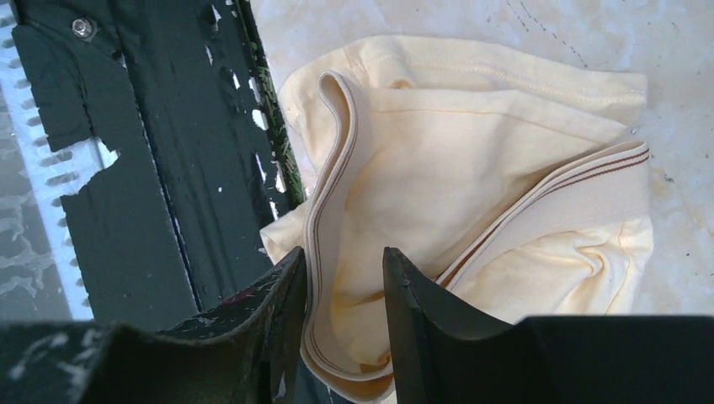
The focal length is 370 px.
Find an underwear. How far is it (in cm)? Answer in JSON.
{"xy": [471, 168], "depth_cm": 16.5}
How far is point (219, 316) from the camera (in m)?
0.079
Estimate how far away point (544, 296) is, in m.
0.176
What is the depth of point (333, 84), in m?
0.161
